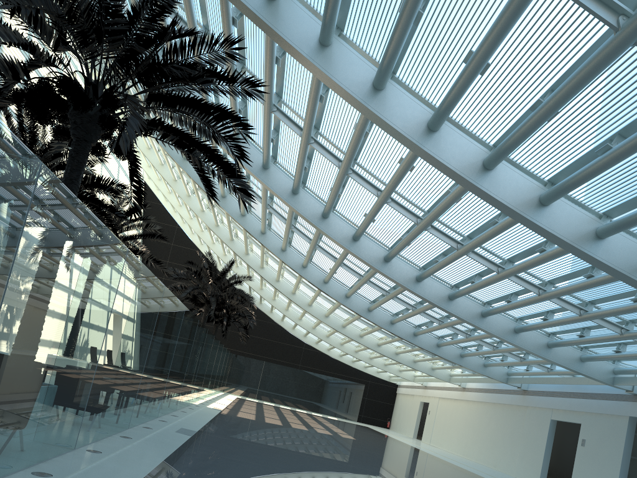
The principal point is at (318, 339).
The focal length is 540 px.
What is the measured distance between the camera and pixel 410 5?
5.89m

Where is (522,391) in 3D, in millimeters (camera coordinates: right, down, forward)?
(7738, 1967, 20601)

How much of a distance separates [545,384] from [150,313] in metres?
14.8

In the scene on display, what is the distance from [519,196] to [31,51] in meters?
6.59

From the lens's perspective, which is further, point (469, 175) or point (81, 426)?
point (469, 175)

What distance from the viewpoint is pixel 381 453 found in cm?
1734

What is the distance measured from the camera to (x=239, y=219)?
19.5 meters

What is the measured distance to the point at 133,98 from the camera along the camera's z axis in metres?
6.95

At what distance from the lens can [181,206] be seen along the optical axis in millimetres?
31458

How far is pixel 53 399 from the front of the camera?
569cm

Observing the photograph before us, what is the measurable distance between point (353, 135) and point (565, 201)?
3556mm

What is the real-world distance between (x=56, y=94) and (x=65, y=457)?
15.4 feet

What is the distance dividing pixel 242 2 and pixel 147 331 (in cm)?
520

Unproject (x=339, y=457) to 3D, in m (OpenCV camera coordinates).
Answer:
(0.52, 2.90, 13.41)

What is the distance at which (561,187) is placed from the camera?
717 cm

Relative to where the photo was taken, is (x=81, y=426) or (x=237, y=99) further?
(x=237, y=99)

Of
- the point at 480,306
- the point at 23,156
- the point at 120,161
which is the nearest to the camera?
the point at 23,156

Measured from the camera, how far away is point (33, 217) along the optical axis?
4.31 meters

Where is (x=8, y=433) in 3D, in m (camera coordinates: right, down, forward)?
(-2.74, 0.83, 4.80)

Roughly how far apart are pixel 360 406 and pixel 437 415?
960 centimetres

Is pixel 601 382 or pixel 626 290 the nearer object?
pixel 626 290

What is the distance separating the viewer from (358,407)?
37.1 meters

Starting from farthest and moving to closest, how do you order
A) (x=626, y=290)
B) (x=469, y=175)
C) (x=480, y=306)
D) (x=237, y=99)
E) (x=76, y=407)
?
(x=480, y=306) > (x=237, y=99) > (x=626, y=290) > (x=469, y=175) > (x=76, y=407)
